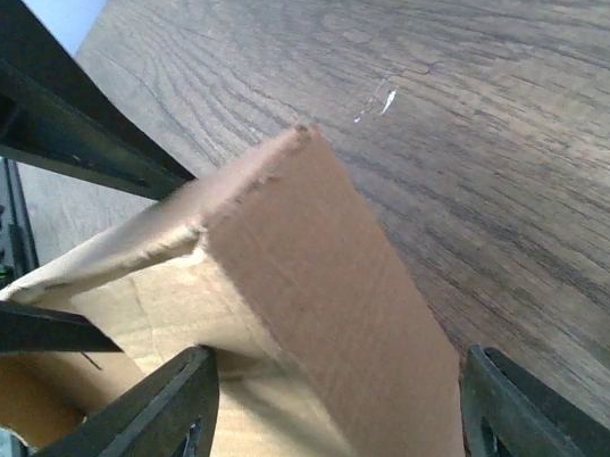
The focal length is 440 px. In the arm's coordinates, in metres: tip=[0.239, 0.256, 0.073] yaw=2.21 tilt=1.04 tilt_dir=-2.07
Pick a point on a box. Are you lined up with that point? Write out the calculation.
Box: at (265, 264)
Where the gripper would land if it went straight down: (340, 373)
Gap right in the picture ≈ 0.000 m
Gap up in the picture ≈ 0.017 m
Picture right, in the arm's axes = (cos(yaw), sin(yaw)) = (cos(2.21), sin(2.21)) = (-0.597, 0.803)
Picture up, in the arm's axes = (-sin(yaw), cos(yaw)) = (-0.803, -0.597)
Move = gap right × picture right + gap up × picture up = 0.000 × (-0.597, 0.803) + 0.017 × (-0.803, -0.597) = (-0.014, -0.010) m
New position = tip + move = (0.239, 0.256) + (-0.014, -0.010) = (0.225, 0.246) m
Length of the move = √((-0.014)² + (-0.010)²) = 0.017 m
Lined up (within 0.02 m)? 0.017 < 0.02, so yes
